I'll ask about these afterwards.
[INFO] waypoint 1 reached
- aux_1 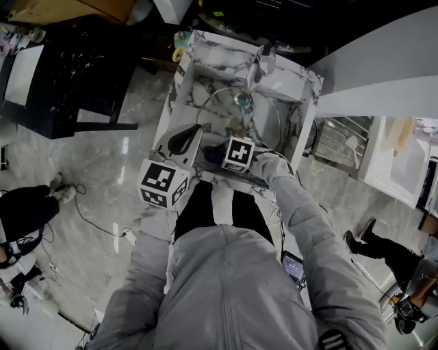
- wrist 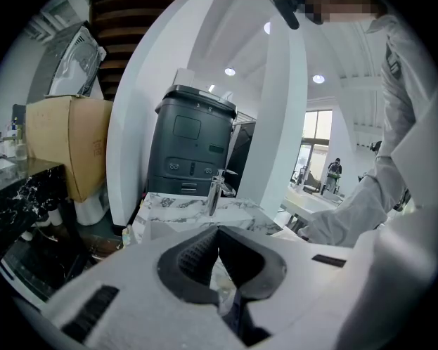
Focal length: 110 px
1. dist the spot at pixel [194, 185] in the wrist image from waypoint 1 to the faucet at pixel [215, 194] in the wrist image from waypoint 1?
392 millimetres
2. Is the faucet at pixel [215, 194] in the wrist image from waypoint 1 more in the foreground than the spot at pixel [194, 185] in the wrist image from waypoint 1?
Yep
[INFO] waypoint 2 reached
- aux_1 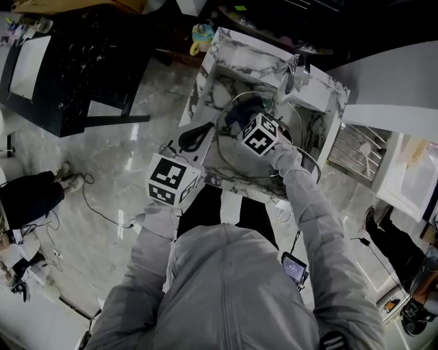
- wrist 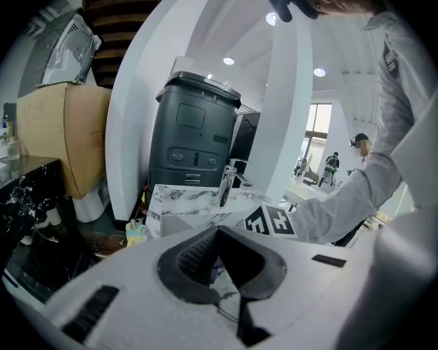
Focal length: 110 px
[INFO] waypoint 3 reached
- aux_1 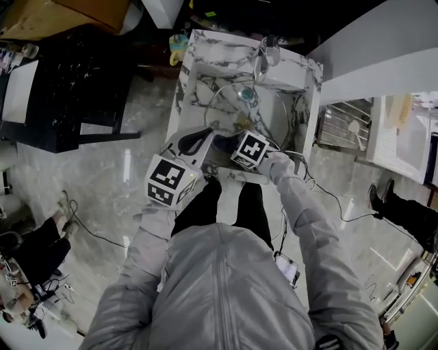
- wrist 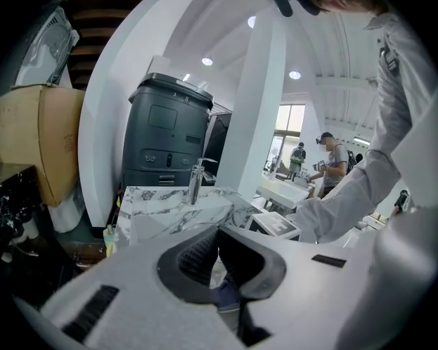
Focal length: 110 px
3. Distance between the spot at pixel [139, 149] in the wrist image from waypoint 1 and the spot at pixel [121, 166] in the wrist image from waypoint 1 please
287 millimetres
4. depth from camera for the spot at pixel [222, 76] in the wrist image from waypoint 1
3707 millimetres
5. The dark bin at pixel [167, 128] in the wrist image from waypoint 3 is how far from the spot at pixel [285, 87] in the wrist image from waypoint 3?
6394 millimetres
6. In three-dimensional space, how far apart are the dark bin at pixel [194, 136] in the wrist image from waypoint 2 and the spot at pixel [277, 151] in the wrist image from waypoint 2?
475 millimetres
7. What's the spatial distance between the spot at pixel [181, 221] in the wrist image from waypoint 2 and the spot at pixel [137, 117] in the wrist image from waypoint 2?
682 millimetres
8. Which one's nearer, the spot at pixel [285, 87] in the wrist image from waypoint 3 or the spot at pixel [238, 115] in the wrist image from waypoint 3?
The spot at pixel [238, 115] in the wrist image from waypoint 3
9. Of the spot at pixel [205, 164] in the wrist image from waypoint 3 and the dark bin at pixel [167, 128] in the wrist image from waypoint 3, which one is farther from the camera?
The spot at pixel [205, 164] in the wrist image from waypoint 3
